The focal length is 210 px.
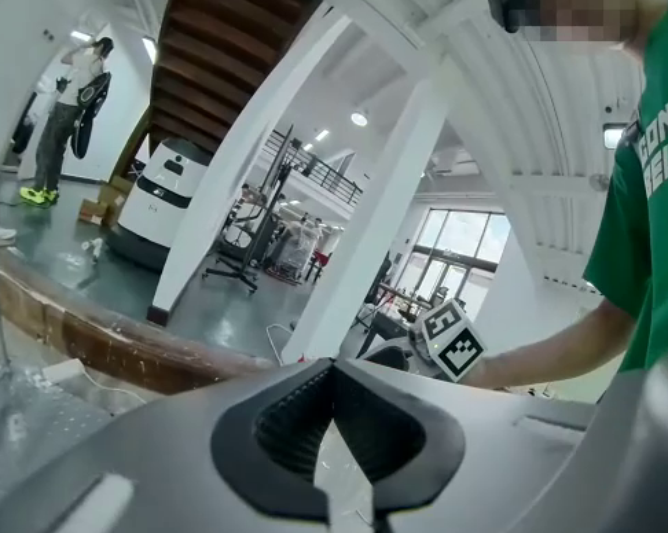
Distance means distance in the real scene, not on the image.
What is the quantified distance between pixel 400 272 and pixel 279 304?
5.693 metres

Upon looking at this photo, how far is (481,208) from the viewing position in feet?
18.390

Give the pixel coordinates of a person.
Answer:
(62,117)

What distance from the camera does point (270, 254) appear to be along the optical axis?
3864 millimetres

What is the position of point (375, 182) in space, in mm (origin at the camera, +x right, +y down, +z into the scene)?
(257, -518, 1207)

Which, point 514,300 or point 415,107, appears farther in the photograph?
point 514,300

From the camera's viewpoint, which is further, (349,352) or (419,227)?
(419,227)

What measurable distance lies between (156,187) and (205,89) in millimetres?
1246

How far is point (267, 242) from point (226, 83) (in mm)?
2421

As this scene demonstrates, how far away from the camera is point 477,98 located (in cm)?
127.6

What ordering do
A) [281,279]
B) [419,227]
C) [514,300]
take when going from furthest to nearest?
[419,227] > [514,300] > [281,279]

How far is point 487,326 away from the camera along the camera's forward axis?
439.1 centimetres

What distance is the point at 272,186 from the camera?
1.974 meters

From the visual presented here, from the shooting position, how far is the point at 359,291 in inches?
46.23

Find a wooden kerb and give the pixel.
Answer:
[99,324]

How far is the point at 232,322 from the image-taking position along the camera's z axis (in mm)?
1425

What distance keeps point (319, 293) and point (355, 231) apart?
426 millimetres

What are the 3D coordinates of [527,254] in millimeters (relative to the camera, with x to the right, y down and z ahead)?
(3432, -188, 2922)

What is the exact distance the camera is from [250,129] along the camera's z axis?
941mm
